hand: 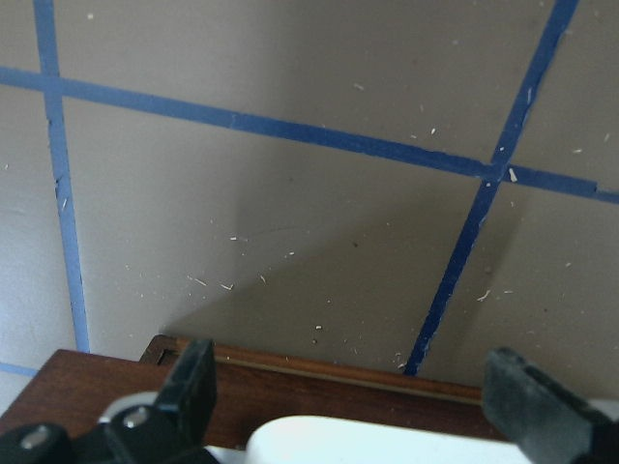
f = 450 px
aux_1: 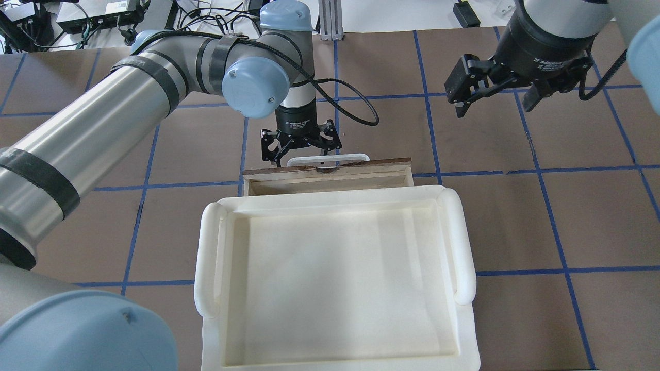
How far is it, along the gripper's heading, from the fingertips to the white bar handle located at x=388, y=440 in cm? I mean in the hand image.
1.0
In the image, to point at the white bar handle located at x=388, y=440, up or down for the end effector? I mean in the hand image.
down
